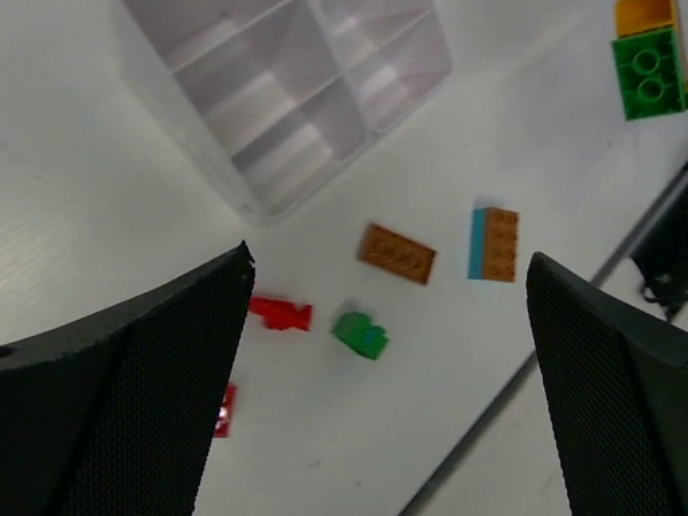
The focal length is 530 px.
To guide a person at the camera from the green lego located at (652, 82) to the red lego located at (281, 315), do I say go right or left?

left

If you convert top-origin pixel y to y-up coordinates using y' = height - y, which has the larger y', the green lego located at (652, 82) or the red lego located at (281, 315)?

the green lego

Claim one: the red lego located at (281, 315) sits left of the green lego located at (652, 82). Claim two: the red lego located at (281, 315) sits right of the green lego located at (652, 82). Which claim is true, the second claim or the first claim?

the first claim

